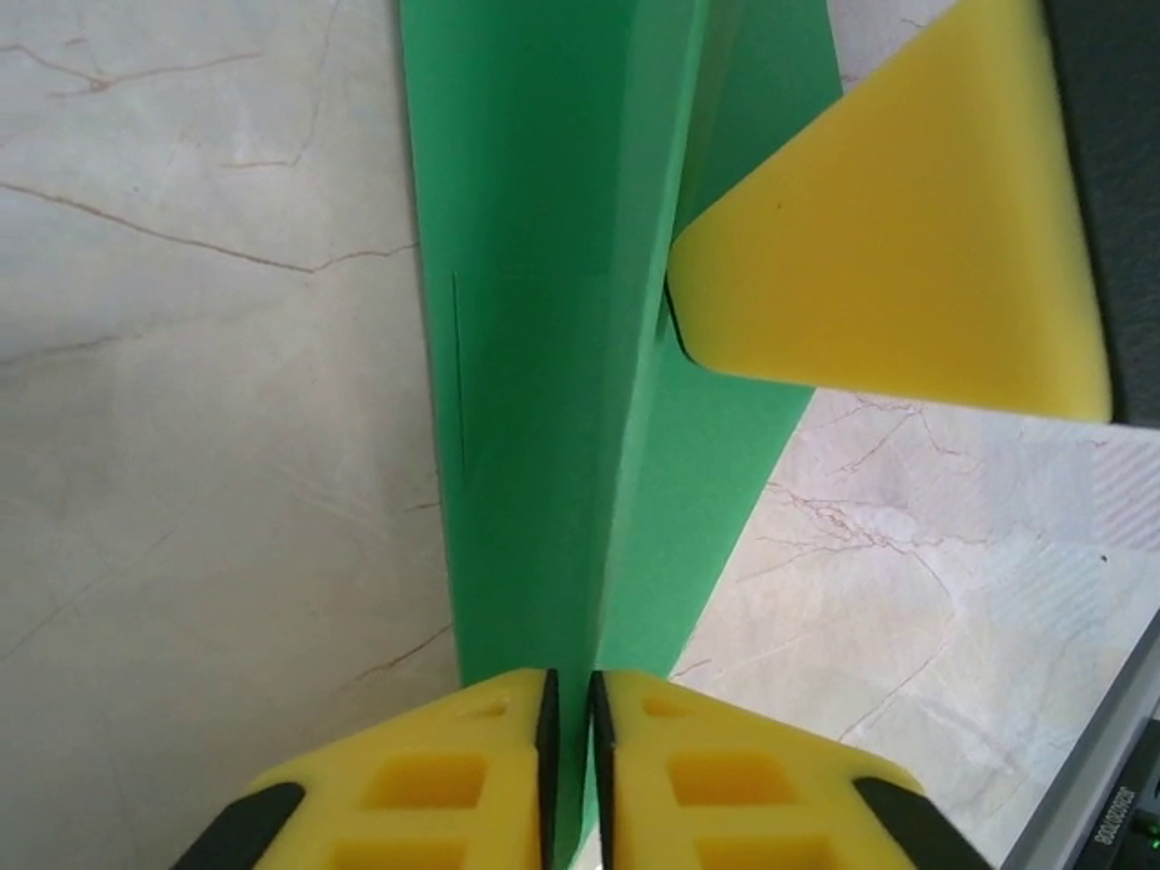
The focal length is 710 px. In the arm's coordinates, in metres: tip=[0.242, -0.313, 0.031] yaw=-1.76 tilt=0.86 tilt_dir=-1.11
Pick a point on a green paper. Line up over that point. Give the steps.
Green paper: pixel (606, 466)
Spot straight below the gripper: (574, 706)
Error right in the image ≈ 0.013 m
Error up in the image ≈ 0.031 m
Image right, in the arm's axes = (cos(yaw), sin(yaw)) = (cos(-1.76), sin(-1.76)) = (-0.188, -0.982)
Image up, in the arm's axes = (-sin(yaw), cos(yaw)) = (0.982, -0.188)
Move = error right · image right + error up · image up = 0.013 · (-0.188, -0.982) + 0.031 · (0.982, -0.188) = (0.028, -0.019) m
Goal = tip + move = (0.242, -0.313) + (0.028, -0.019) = (0.270, -0.332) m
Distance to move = √(0.028² + (-0.019)²) = 0.034 m
Lined up already (within 0.02 m)? 0.034 ≥ 0.02, so no
